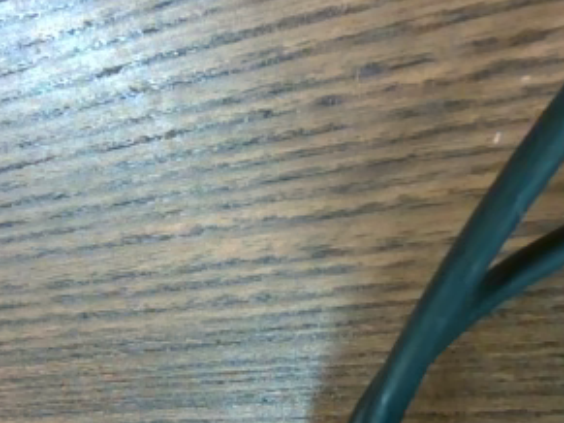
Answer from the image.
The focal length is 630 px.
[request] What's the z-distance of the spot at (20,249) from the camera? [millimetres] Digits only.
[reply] 101
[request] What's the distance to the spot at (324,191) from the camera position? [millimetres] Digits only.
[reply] 82
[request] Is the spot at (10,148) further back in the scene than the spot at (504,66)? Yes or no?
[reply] yes
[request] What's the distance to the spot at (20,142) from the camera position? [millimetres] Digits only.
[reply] 94
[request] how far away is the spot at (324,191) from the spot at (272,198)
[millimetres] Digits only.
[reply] 7
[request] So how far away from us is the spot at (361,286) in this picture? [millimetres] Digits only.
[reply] 85
